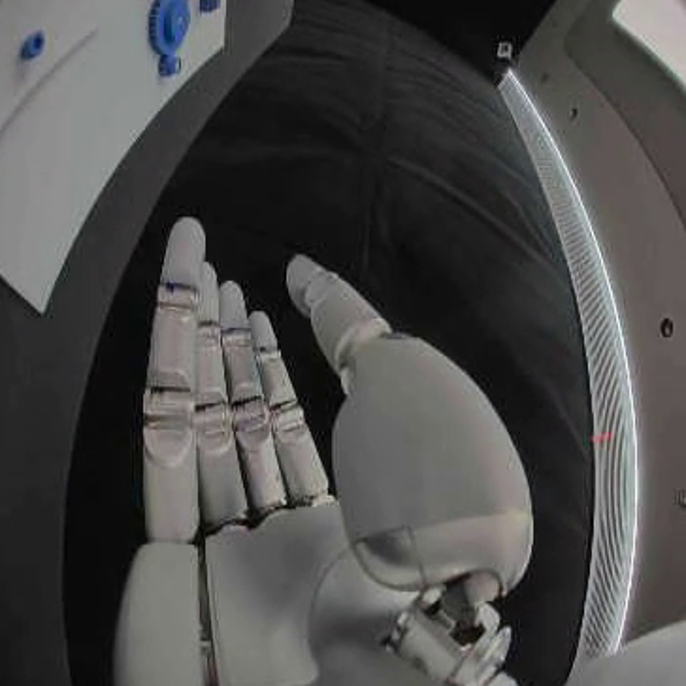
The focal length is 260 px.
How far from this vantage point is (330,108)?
2.792 feet

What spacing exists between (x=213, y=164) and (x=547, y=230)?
5.201 ft

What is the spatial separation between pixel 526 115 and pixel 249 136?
6.880 feet

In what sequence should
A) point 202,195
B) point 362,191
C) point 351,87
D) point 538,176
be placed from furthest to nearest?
1. point 538,176
2. point 351,87
3. point 362,191
4. point 202,195

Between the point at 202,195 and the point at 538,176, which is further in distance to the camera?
the point at 538,176

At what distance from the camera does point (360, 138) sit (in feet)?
2.756

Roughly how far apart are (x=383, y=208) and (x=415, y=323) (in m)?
0.321

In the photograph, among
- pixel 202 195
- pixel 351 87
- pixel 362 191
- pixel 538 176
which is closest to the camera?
pixel 202 195

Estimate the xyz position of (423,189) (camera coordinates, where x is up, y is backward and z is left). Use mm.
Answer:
(456, -848, -297)

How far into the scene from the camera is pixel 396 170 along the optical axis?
840 mm

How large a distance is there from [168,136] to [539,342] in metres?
1.185

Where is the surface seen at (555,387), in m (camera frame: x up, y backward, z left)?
(-0.131, -0.791, -0.842)

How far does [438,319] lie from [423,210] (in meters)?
0.331

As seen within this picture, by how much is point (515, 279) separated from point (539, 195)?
31.29 inches

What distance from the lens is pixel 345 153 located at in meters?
0.794

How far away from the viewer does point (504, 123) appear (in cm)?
135.1

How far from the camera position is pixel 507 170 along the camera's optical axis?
112.4cm

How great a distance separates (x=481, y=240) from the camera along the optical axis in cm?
87.1

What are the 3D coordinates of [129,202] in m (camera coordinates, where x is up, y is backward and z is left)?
(0.133, -0.210, 0.244)

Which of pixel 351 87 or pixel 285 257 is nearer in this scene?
pixel 285 257

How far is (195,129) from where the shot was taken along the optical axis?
11.83 inches

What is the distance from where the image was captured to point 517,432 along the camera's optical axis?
697 mm

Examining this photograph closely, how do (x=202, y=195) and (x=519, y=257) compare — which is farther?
(x=519, y=257)
